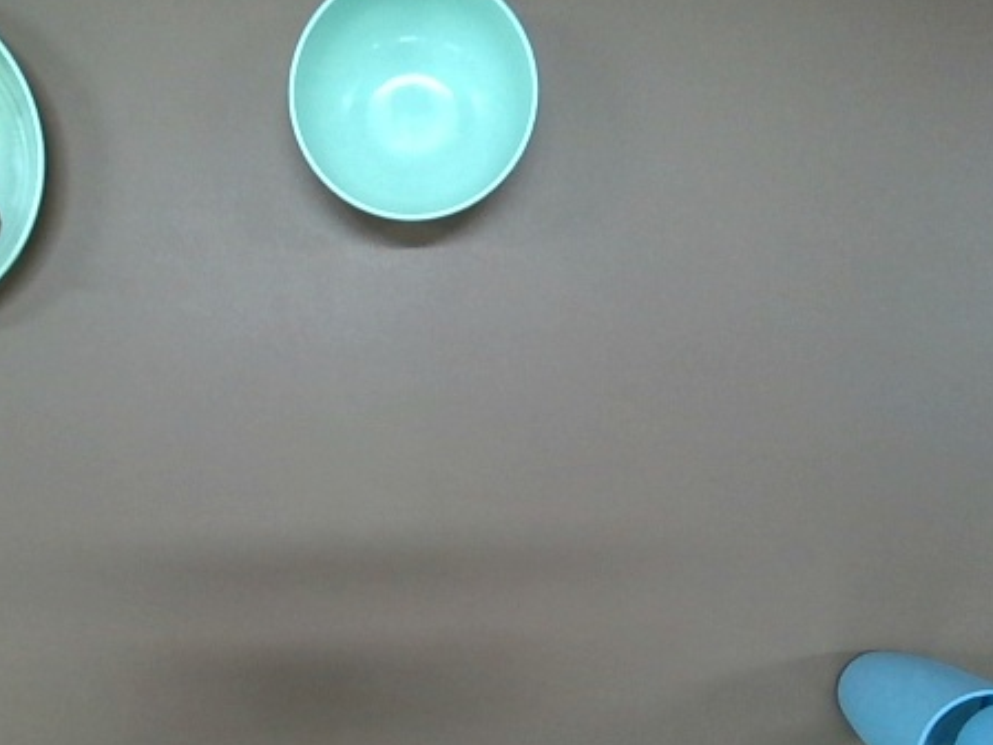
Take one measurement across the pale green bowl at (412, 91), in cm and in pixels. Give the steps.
Physical size ≈ 13.9 cm
Opposite edges: (302, 36), (525, 147)
Apparent size = √((525 − 302)² + (147 − 36)²) = 249 px
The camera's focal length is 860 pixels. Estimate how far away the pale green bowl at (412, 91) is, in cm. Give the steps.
Distance from the camera = focal length × physical size / apparent size = 860 × 13.9 / 249 = 48.0 cm
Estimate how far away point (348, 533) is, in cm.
54.9
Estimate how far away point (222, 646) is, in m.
0.56
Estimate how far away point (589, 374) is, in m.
0.54
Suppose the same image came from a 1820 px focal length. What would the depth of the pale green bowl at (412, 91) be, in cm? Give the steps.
Distance from the camera = focal length × physical size / apparent size = 1820 × 13.9 / 249 = 101.6 cm
